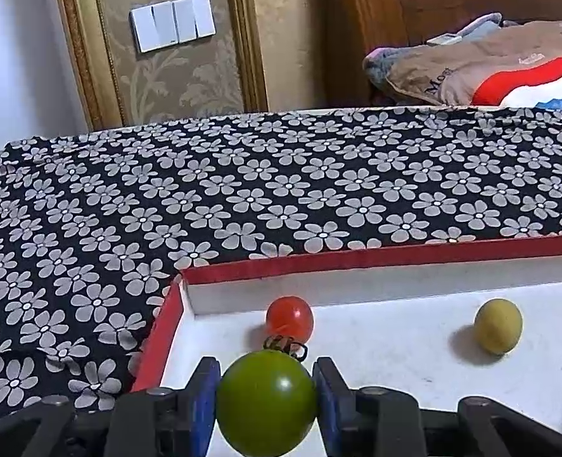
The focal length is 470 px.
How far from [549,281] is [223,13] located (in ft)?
2.902

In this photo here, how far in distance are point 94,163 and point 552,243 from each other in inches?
17.79

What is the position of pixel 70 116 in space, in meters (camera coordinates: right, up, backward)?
(-0.435, 0.238, -0.899)

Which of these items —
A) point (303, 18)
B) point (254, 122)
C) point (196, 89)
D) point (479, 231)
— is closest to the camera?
point (479, 231)

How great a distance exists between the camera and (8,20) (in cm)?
74.2

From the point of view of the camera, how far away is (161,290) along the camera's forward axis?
0.306 m

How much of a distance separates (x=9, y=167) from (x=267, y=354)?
52.2cm

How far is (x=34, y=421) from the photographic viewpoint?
0.085 meters

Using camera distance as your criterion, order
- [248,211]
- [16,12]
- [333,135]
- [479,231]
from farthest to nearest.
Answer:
[16,12]
[333,135]
[248,211]
[479,231]

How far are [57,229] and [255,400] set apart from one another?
0.341m

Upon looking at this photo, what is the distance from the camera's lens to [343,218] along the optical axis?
0.365 meters

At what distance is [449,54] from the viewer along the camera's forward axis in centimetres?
105.9

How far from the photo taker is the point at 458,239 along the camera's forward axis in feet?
1.077

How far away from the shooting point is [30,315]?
0.299m

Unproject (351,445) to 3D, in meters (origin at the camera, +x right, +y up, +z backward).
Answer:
(0.016, -0.048, -0.097)

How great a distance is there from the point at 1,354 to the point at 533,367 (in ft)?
1.045

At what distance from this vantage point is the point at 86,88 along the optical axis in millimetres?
811

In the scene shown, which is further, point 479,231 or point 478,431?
point 479,231

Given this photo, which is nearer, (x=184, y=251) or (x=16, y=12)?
(x=184, y=251)

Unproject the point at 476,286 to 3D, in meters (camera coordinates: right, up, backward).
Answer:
(0.118, -0.034, -0.268)

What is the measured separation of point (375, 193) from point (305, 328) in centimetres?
17.9

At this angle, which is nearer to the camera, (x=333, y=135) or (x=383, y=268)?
(x=383, y=268)

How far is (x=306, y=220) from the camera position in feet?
1.216
